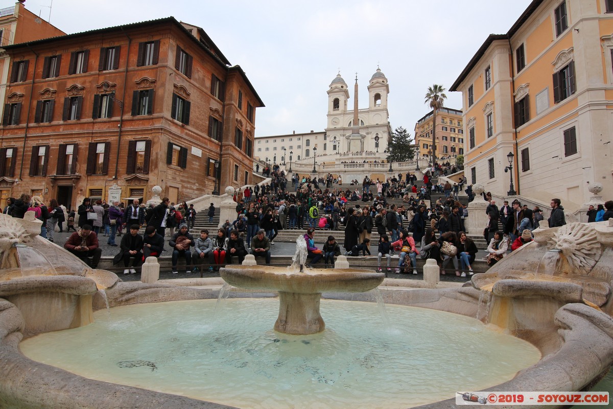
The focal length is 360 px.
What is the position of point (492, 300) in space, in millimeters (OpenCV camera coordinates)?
(2340, 1210, 4512)

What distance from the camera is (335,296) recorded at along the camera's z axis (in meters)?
6.30

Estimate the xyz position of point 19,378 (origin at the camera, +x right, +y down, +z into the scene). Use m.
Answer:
(-1.64, 0.99, 2.05)

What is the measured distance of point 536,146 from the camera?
2119cm

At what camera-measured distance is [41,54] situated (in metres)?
28.7

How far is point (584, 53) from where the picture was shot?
17.3m

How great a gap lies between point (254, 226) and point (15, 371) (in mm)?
11798

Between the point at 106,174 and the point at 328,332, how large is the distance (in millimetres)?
25669

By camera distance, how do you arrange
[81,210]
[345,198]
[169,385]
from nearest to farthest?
[169,385] < [81,210] < [345,198]

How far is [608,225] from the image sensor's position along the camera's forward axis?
443 cm

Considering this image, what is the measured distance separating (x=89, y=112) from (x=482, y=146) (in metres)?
29.5

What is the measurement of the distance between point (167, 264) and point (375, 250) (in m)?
7.70

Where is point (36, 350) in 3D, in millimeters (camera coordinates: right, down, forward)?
(-2541, 1375, 3373)

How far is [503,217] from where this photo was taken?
14781 mm

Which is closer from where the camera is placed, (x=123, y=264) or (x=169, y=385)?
(x=169, y=385)

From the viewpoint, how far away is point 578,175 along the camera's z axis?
17.4 m

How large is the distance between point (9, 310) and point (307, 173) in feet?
179

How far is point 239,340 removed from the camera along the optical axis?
3924mm

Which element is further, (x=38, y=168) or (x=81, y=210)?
(x=38, y=168)

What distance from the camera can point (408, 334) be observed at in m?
4.30

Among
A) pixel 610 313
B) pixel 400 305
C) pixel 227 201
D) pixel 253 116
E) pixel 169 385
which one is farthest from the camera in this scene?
pixel 253 116

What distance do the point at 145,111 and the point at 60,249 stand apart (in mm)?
23033

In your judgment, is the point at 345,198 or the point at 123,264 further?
the point at 345,198
